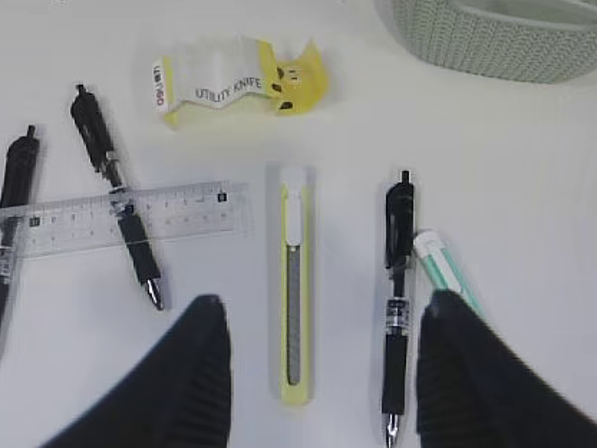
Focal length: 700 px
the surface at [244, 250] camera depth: 38.9 cm
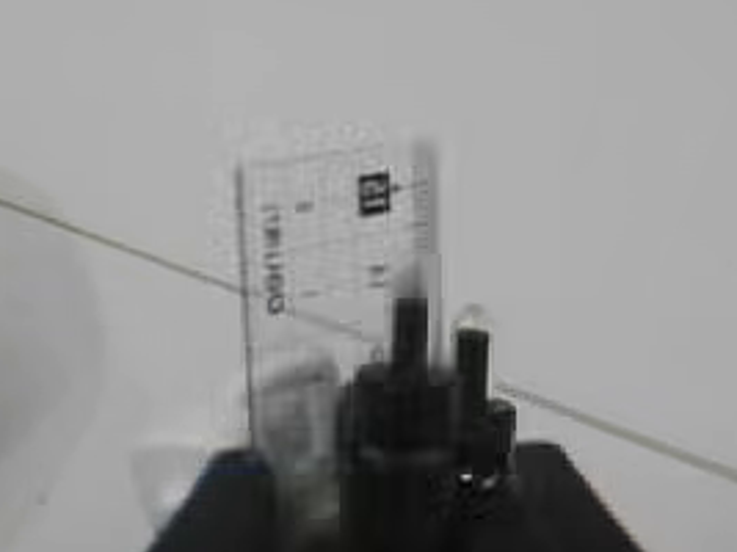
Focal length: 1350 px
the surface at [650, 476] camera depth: 29.8 cm
